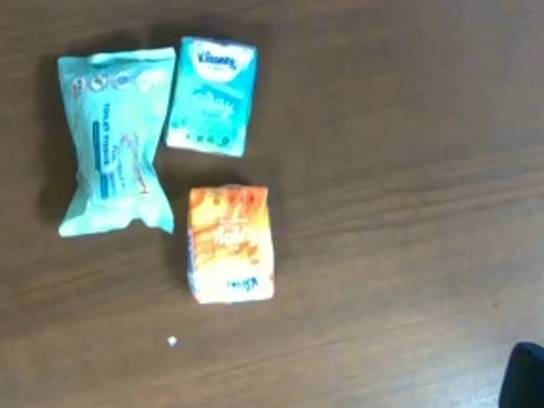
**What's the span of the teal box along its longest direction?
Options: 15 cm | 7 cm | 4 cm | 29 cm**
7 cm

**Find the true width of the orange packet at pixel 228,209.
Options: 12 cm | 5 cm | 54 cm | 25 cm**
5 cm

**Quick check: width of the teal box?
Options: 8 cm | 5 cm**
5 cm

